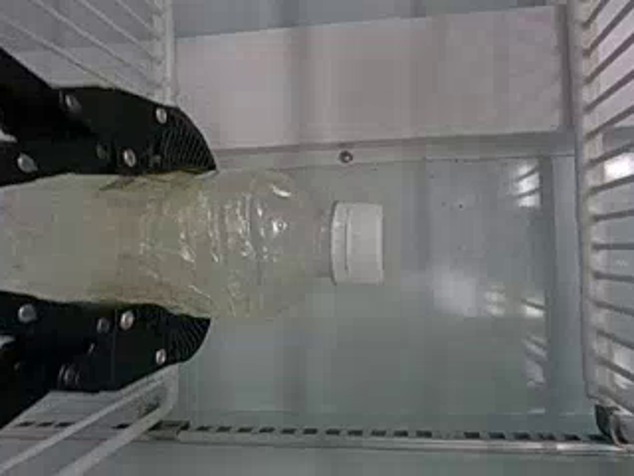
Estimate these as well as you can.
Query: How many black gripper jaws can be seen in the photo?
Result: Two
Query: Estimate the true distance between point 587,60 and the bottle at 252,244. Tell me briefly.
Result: Approximately 0.241 m.
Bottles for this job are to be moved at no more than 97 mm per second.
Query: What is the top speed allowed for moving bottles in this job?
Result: The top speed allowed is 97 mm per second.
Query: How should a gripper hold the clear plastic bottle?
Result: Grip it firmly enough not to slip, but gently enough not to crush the thin plastic.
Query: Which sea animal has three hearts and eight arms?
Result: An octopus
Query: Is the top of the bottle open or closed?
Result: Closed
